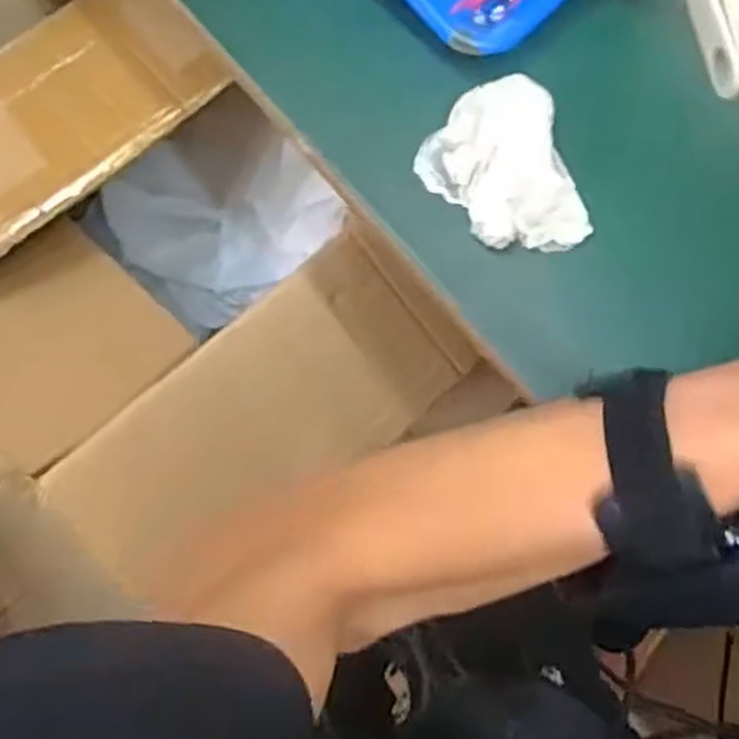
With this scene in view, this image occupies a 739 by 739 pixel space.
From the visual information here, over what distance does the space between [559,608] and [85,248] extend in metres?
0.548

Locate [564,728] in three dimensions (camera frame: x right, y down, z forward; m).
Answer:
(0.104, 0.176, 0.450)

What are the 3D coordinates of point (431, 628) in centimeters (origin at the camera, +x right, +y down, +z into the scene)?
(3.7, 12.7, 45.3)

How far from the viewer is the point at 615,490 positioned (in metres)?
0.266

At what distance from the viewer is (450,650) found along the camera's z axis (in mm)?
452

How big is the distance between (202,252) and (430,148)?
2.230 feet

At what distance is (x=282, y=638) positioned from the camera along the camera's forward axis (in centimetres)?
26.2

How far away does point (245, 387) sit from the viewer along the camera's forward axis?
0.723 metres

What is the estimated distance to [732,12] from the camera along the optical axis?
0.337 m

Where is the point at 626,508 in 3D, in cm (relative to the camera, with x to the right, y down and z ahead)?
(8.4, 4.2, 26.5)

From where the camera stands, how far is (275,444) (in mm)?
726

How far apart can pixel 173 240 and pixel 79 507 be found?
0.395 m

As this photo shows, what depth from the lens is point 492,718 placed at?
1.455ft

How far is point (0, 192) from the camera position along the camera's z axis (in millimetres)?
771

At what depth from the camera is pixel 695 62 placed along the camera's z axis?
0.363 metres
